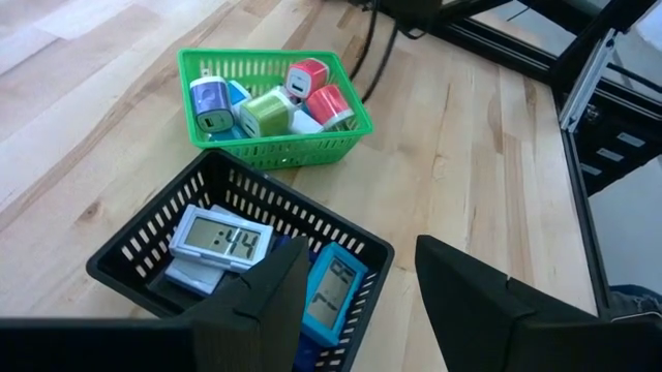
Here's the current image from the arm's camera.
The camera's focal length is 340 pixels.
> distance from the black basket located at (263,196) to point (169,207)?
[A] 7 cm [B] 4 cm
A
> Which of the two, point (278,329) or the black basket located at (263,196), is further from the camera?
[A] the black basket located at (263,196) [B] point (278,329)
A
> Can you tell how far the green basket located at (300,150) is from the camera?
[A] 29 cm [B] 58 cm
A
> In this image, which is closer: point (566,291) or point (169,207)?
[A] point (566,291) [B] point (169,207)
B
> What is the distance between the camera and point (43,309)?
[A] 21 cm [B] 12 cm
A
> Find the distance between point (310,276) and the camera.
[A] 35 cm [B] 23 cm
B
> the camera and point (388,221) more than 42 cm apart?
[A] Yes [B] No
B
